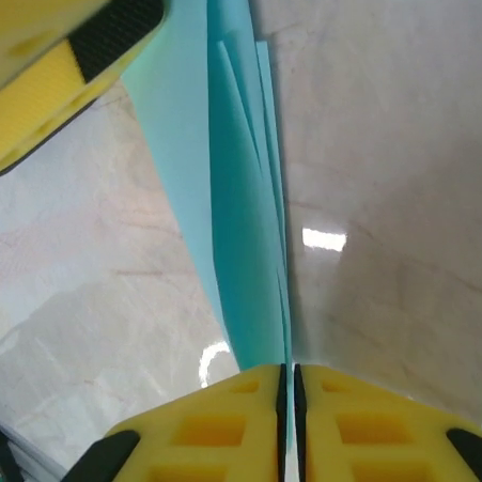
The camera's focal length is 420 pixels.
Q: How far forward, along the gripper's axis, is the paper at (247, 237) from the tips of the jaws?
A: The axial distance from the jaws to the paper at (247, 237) is 16mm.
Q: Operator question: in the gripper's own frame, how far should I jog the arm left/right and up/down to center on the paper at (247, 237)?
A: To center the paper at (247, 237) on the tool axis, the gripper moves 10mm left and 28mm up.
